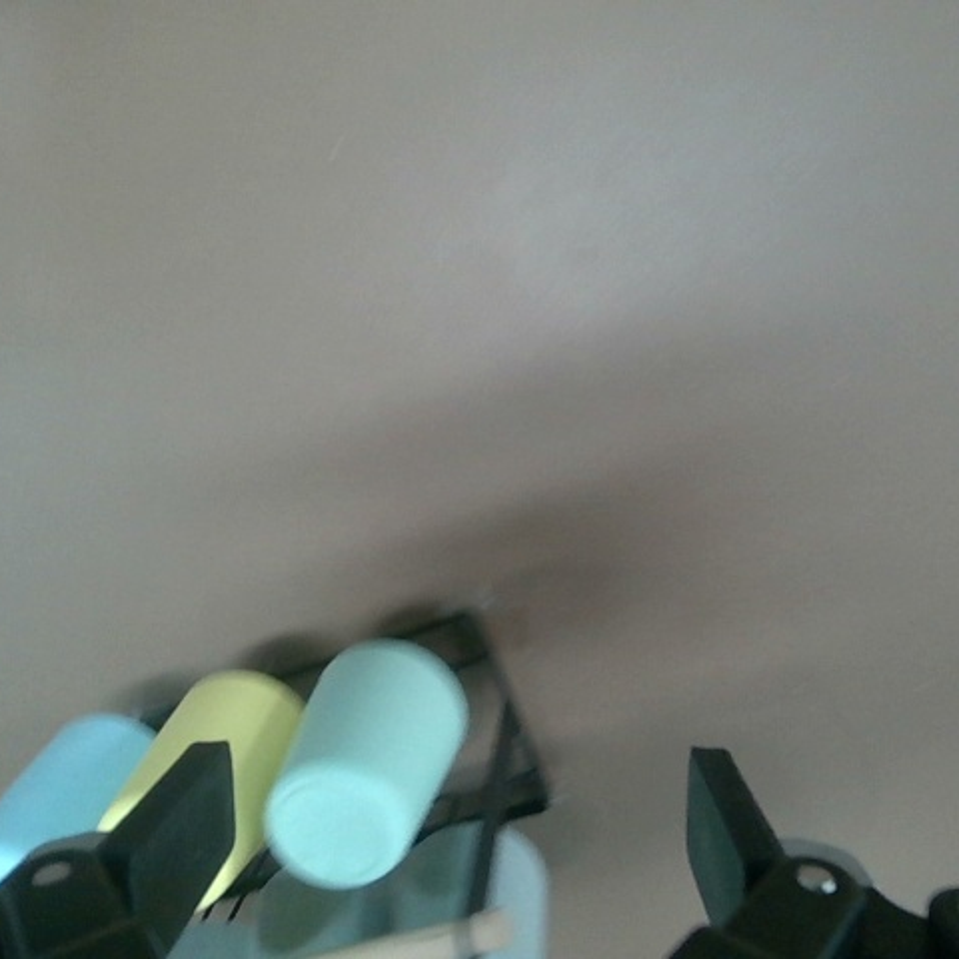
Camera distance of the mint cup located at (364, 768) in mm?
It's roughly 286 millimetres from the lens.

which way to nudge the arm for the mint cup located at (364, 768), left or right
I'm going with left.

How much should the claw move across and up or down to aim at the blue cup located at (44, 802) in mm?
Shift 194 millimetres left and 98 millimetres down.

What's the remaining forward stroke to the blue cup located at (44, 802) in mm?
Roughly 161 millimetres.

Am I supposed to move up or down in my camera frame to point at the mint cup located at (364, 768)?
Nudge it down.

